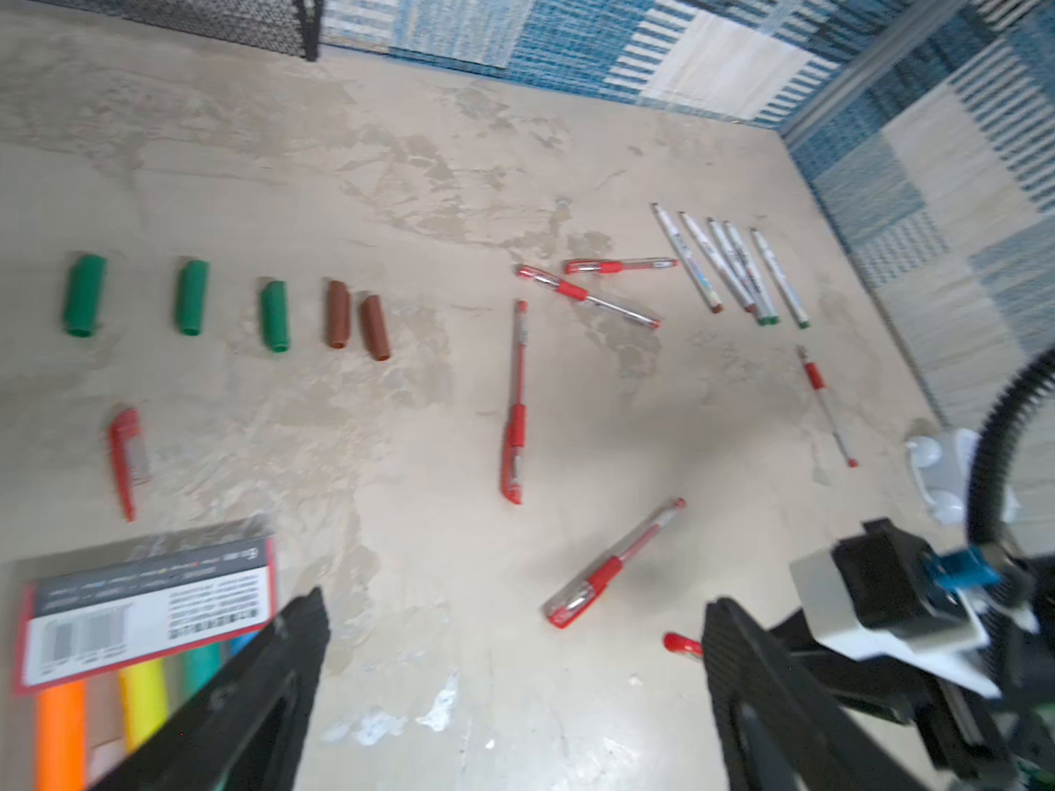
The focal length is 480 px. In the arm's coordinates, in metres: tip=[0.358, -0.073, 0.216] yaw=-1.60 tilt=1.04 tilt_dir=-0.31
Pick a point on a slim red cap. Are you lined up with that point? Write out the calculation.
Slim red cap: pixel (126, 457)
Spot straight below the gripper: (359, 633)
Offset right in the image ≈ -0.124 m
Offset up in the image ≈ 0.071 m
Image right, in the arm's axes = (cos(yaw), sin(yaw)) = (cos(-1.60), sin(-1.60)) = (-0.029, -1.000)
Image up, in the arm's axes = (-sin(yaw), cos(yaw)) = (1.000, -0.029)
Move = offset right × image right + offset up × image up = -0.124 × (-0.029, -1.000) + 0.071 × (1.000, -0.029) = (0.075, 0.122) m
New position = tip + move = (0.358, -0.073) + (0.075, 0.122) = (0.433, 0.049) m
Length of the move = √(0.075² + 0.122²) = 0.143 m
Lined up (within 0.02 m)? 0.143 ≥ 0.02, so no
